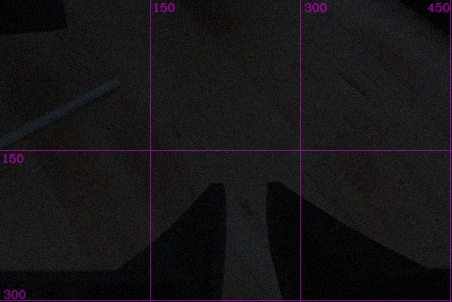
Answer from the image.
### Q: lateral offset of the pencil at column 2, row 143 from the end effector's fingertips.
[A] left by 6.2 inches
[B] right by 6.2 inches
[A] left by 6.2 inches

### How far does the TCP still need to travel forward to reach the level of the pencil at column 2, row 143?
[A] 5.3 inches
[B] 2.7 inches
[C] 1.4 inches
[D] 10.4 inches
[A] 5.3 inches

